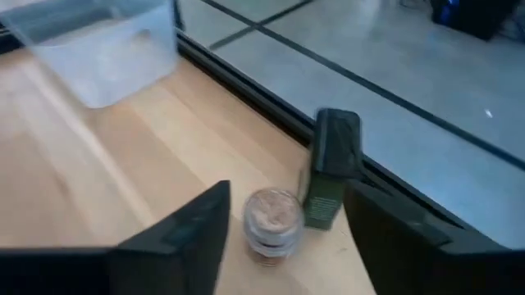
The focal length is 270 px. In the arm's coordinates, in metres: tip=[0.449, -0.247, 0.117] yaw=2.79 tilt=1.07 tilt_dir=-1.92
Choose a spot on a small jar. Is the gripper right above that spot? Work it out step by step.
Small jar: pixel (274, 220)
Going straight down, the gripper lands at: (278, 257)
Gap right in the picture ≈ -0.004 m
Gap up in the picture ≈ 0.016 m
Picture right, in the arm's axes = (cos(yaw), sin(yaw)) = (cos(2.79), sin(2.79)) = (-0.939, 0.344)
Picture up, in the arm's axes = (-sin(yaw), cos(yaw)) = (-0.344, -0.939)
Move = gap right · picture right + gap up · picture up = -0.004 · (-0.939, 0.344) + 0.016 · (-0.344, -0.939) = (-0.002, -0.016) m
Target = tip + move = (0.449, -0.247) + (-0.002, -0.016) = (0.447, -0.263) m
Distance to move = √((-0.002)² + (-0.016)²) = 0.016 m
Lined up (within 0.02 m)? 0.016 < 0.02, so yes
